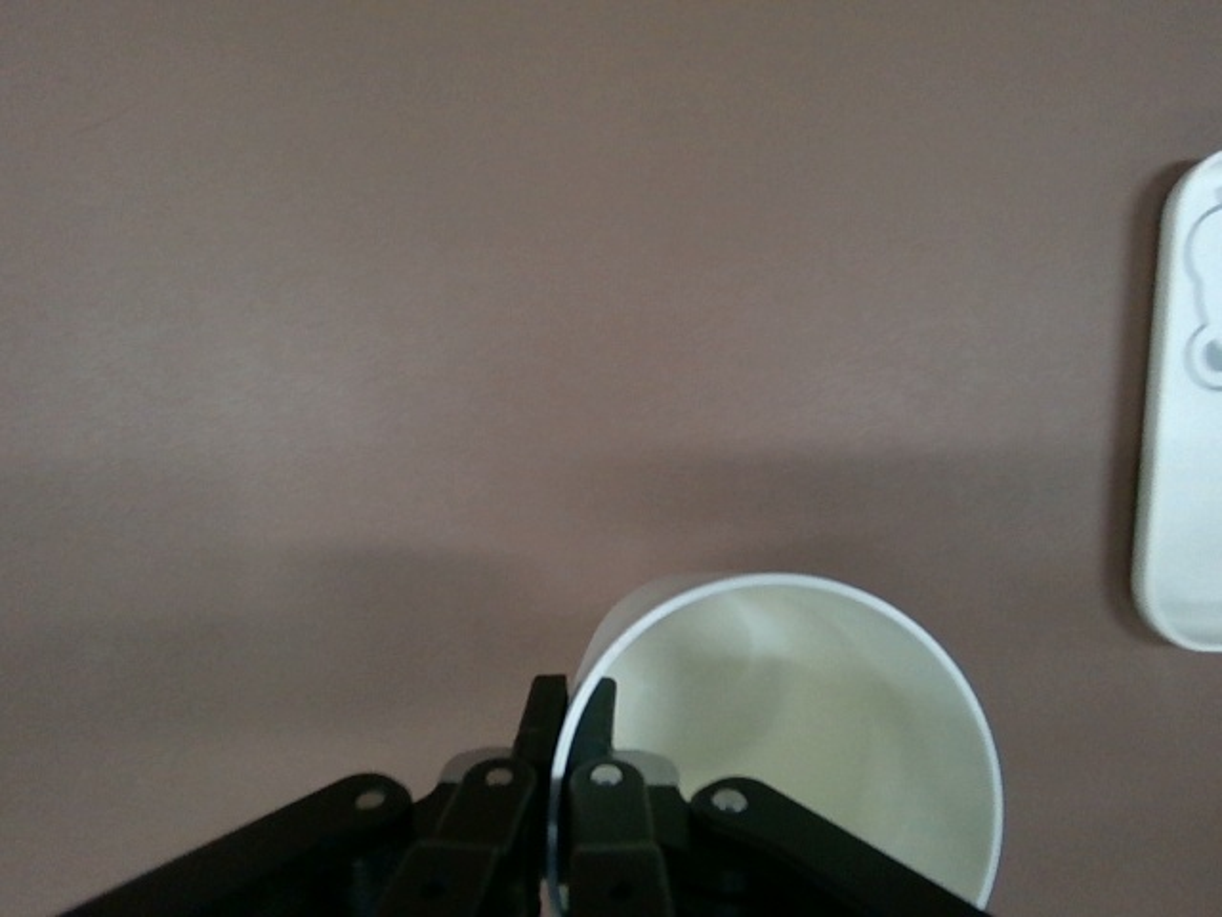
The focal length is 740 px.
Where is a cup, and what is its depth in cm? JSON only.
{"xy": [783, 679], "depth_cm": 19.5}
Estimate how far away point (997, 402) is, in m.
0.33
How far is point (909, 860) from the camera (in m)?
0.15
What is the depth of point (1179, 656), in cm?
33.9
